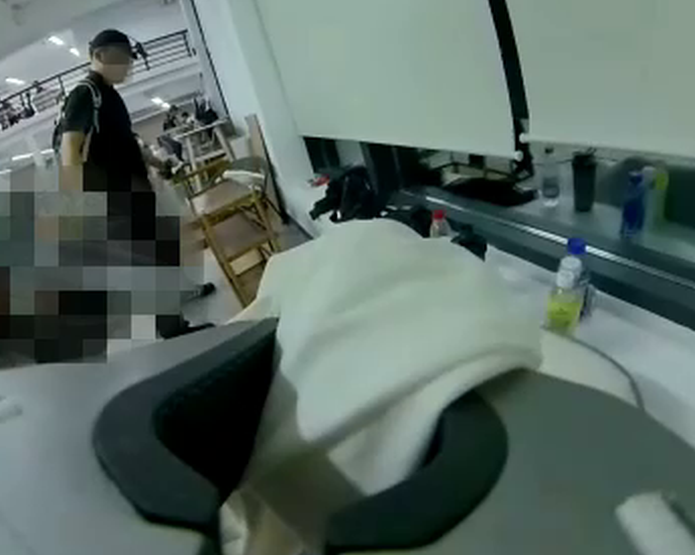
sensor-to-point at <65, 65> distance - 3.87 meters
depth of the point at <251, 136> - 2.49 meters
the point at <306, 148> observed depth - 2.07 meters
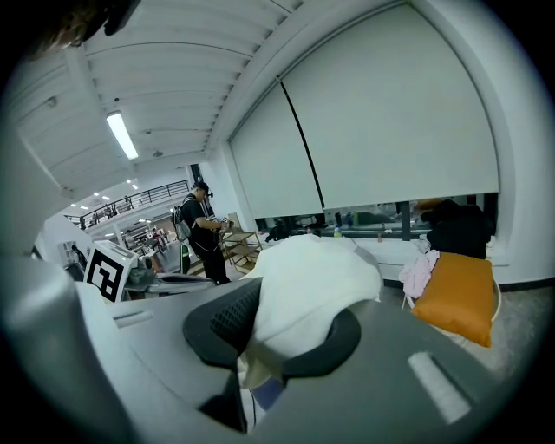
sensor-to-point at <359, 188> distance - 1.14 meters
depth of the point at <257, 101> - 1.58 meters
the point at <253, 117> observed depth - 1.79 meters
